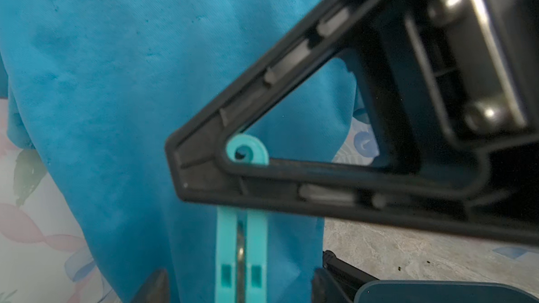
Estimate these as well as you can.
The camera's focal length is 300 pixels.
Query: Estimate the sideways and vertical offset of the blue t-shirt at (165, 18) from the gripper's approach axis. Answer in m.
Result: 0.071 metres left and 0.028 metres up
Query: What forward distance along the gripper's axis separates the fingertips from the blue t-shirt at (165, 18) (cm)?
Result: 23.3 centimetres
